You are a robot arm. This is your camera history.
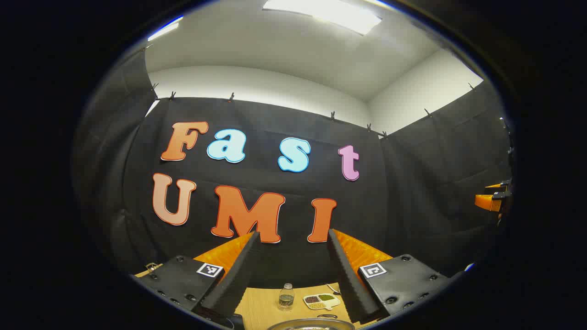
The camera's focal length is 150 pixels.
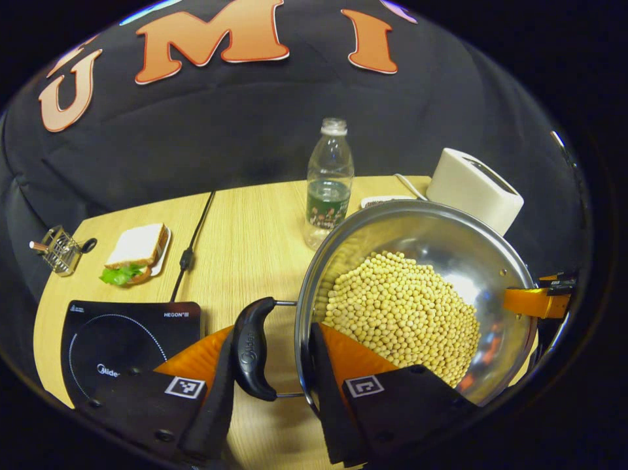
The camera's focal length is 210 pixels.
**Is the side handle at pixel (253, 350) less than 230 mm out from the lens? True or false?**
True

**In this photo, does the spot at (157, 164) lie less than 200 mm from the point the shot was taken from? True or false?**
False

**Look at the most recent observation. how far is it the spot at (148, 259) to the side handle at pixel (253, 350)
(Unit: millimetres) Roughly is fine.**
262

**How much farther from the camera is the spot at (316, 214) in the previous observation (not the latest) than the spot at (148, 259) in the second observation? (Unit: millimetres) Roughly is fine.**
413

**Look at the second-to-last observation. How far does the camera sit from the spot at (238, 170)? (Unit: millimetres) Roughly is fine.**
646

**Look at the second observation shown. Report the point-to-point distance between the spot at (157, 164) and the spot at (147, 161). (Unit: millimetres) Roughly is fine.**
30

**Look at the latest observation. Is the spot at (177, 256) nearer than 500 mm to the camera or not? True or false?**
True

